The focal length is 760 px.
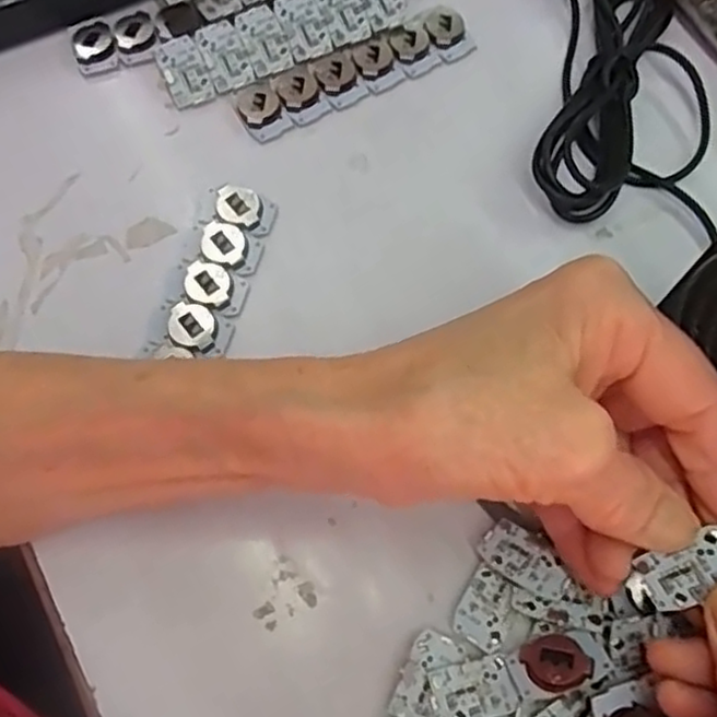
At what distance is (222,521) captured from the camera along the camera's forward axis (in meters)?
0.254

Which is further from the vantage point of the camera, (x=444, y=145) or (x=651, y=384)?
(x=444, y=145)

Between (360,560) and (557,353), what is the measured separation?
0.105 metres

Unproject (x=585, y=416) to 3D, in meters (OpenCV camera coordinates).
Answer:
(0.053, 0.014, 0.180)

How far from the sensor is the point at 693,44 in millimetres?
344

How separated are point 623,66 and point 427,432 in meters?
0.218

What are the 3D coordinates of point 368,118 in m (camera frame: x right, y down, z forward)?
(0.004, -0.100, 0.326)

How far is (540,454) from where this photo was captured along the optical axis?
0.179 metres

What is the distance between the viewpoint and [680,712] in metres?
0.199

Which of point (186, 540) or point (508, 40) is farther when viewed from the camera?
point (508, 40)

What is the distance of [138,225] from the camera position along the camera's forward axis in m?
0.300

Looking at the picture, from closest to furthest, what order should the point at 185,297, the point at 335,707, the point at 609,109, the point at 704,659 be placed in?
1. the point at 704,659
2. the point at 335,707
3. the point at 185,297
4. the point at 609,109

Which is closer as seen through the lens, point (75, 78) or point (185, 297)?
point (185, 297)

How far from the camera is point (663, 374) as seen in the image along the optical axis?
0.202m

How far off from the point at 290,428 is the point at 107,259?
140mm

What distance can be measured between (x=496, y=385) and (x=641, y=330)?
0.043 metres

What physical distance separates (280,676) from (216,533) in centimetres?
5.1

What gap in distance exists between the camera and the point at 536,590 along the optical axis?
23.9 centimetres

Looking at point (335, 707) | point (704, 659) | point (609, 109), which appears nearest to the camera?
point (704, 659)

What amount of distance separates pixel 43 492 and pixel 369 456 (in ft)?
0.342

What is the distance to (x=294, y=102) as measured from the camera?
0.321 meters

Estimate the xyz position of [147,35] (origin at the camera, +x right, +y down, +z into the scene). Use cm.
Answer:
(-9.2, -13.8, 33.4)

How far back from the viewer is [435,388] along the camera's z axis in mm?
183
